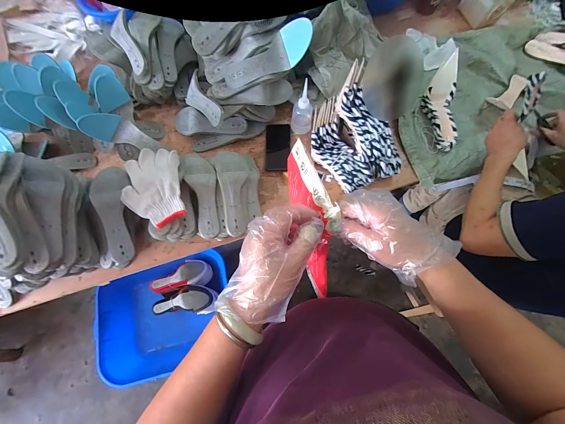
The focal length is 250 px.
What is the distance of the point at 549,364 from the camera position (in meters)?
0.251

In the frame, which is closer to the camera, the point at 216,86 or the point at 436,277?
the point at 436,277

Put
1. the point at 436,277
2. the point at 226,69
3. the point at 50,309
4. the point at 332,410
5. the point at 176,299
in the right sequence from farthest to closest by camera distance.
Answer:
1. the point at 50,309
2. the point at 176,299
3. the point at 226,69
4. the point at 436,277
5. the point at 332,410

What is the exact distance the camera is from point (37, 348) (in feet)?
4.255

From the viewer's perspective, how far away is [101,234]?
25.27 inches

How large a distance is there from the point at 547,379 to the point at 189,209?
68.1 centimetres

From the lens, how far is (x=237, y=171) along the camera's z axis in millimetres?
662

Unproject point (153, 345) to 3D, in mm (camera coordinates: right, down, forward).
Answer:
(-635, 659, 1250)

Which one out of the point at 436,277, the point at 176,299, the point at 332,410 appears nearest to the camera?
the point at 332,410

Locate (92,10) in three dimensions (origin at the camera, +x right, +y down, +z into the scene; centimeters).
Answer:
(-59.3, -63.0, 79.6)

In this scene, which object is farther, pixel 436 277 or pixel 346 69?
pixel 346 69

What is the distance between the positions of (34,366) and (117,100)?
1.453 m

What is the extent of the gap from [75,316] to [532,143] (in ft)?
7.035

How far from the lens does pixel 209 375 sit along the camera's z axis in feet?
0.860

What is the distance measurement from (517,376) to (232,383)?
30.2cm

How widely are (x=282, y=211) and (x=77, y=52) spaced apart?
1066mm

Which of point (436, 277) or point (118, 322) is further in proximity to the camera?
point (118, 322)

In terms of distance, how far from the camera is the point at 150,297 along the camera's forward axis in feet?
4.311

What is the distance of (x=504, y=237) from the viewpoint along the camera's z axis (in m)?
0.544

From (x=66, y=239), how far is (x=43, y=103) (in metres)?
0.398

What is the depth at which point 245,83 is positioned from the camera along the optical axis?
671mm

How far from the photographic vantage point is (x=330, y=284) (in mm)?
1361

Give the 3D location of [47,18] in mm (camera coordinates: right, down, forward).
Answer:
(-798, -656, 862)
